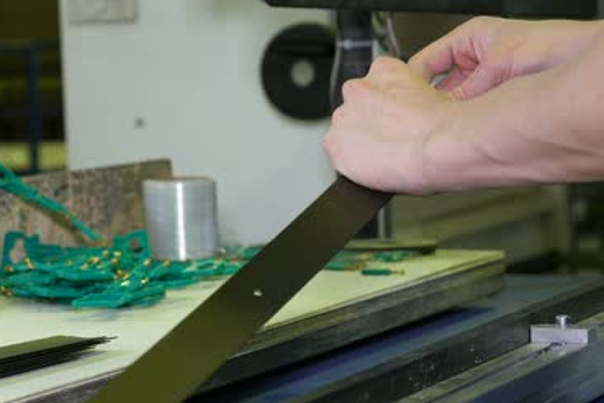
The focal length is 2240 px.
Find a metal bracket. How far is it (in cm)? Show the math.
Position in the image: (560, 333)
Opposite edges: (529, 335), (591, 331)
Size in pixels = √((591 − 529)² + (335 − 331)²) = 62 px
Actual size ≈ 4.8 cm
Depth = focal length × actual size / size in pixels = 2240 × 4.8 / 62 = 173.4 cm
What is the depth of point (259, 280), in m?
1.47
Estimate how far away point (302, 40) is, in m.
2.47
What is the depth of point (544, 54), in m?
1.66
